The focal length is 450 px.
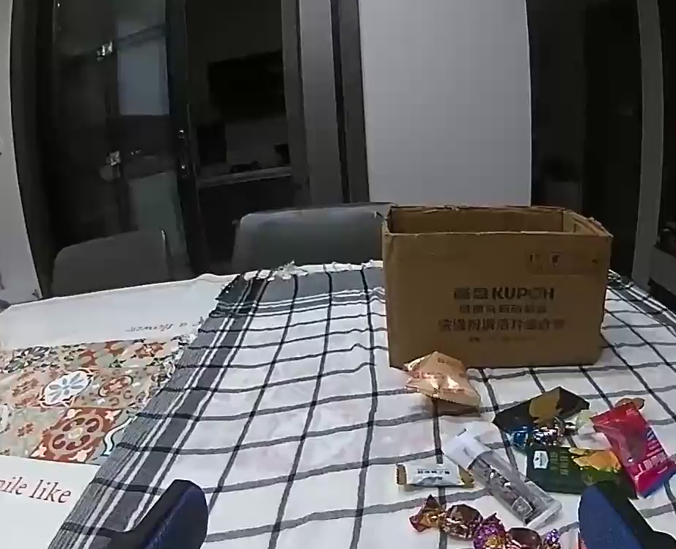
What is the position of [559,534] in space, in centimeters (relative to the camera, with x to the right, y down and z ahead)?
(14.4, 16.7, 23.3)

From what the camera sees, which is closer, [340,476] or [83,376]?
[340,476]

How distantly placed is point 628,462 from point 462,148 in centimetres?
141.7

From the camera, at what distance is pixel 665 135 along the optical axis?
80.25 inches

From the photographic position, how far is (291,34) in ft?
5.576

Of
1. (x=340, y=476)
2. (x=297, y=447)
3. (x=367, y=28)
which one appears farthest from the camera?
(x=367, y=28)

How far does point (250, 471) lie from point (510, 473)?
0.208m

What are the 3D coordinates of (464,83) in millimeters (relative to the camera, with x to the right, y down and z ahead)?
(421, -696, 1461)

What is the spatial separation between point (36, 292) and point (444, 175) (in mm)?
1905

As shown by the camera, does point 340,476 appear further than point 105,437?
No

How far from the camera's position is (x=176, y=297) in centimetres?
82.8

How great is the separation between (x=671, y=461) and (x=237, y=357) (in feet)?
1.597

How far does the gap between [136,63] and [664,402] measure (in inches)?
79.76

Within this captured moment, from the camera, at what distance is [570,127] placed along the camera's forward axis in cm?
324.4

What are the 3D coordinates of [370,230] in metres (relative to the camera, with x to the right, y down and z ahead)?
(0.067, -0.092, 0.939)

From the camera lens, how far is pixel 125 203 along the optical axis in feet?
5.971

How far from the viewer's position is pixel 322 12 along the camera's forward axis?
5.064 feet

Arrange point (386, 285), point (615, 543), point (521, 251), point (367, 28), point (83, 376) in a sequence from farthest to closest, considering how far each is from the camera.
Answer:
point (367, 28), point (83, 376), point (386, 285), point (521, 251), point (615, 543)

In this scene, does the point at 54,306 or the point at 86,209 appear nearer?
the point at 54,306

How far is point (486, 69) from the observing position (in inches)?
56.45

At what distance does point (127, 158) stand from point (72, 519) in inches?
69.55

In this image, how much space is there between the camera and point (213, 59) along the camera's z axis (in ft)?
8.251

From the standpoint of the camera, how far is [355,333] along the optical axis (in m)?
0.582
